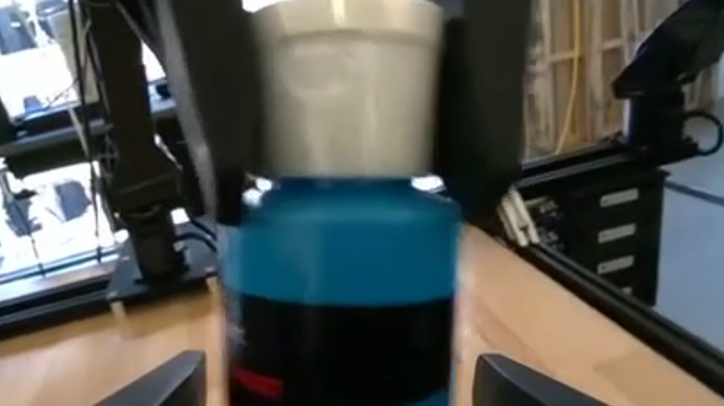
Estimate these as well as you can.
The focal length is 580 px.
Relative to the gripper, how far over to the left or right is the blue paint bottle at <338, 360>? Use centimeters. 0.3 to the left
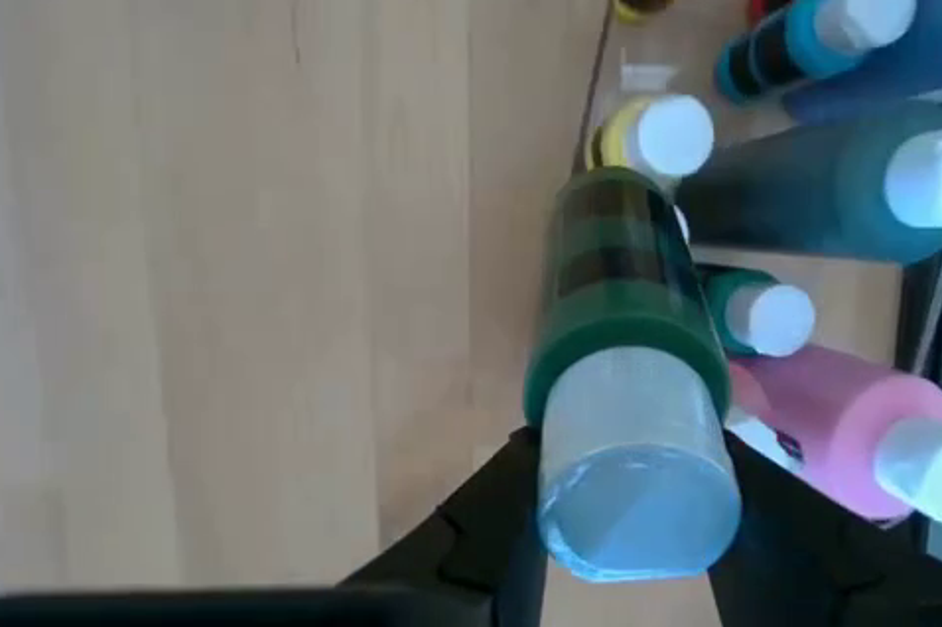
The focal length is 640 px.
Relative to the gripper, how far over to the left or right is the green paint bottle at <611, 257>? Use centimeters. 0.3 to the left
